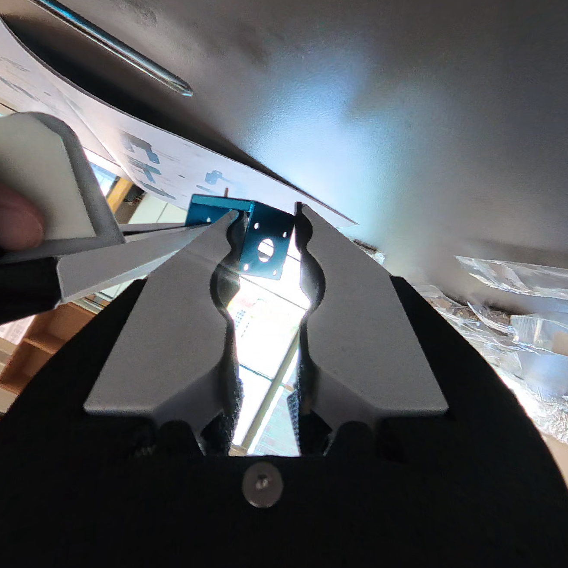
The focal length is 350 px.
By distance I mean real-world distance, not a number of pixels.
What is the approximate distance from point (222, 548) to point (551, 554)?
4.4 cm

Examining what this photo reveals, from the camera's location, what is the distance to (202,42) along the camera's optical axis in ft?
0.297

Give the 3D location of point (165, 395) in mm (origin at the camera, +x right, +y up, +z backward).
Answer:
(-23, -20, -68)

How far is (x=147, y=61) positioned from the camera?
114 millimetres

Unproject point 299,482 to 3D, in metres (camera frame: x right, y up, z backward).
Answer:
(0.002, -0.028, -0.055)

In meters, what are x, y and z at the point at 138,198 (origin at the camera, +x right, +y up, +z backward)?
(-1.713, 1.036, -3.937)

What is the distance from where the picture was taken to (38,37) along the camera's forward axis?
0.472 feet

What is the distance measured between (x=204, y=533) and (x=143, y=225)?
0.124 meters

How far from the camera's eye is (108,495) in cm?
5.2

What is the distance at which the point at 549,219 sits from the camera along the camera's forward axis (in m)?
0.100

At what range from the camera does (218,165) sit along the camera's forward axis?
19.4 cm

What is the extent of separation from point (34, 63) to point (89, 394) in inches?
7.95

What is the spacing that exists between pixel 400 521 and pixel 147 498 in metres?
0.035

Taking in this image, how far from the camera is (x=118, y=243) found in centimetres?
12.2

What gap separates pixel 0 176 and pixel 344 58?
10.5 cm

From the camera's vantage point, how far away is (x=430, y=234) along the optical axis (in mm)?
155

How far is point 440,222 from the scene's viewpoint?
137mm
